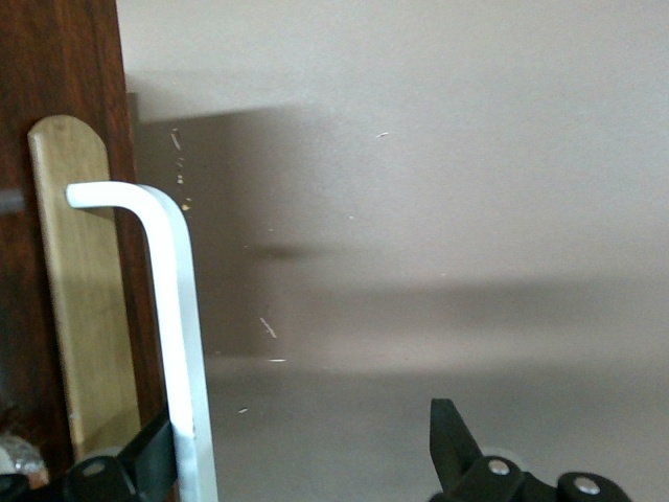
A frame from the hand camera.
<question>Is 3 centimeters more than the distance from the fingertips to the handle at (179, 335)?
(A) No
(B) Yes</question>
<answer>A</answer>
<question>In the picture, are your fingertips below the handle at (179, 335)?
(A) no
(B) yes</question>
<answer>B</answer>
